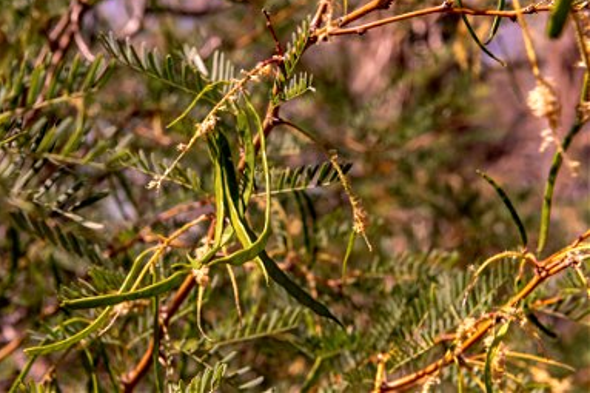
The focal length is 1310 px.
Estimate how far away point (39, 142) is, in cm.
91.4
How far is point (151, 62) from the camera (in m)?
0.854
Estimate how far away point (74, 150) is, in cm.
92.7
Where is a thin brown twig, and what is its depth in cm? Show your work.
Pixel: (436, 11)
Opposite edges: (328, 30), (550, 5)
Apparent span = √((550 - 328)² + (30 - 5)²) = 223 px
True span ≈ 12.5 cm
Distance = focal length × true span / apparent span = 1310 × 12.5 / 223 = 73.4 cm
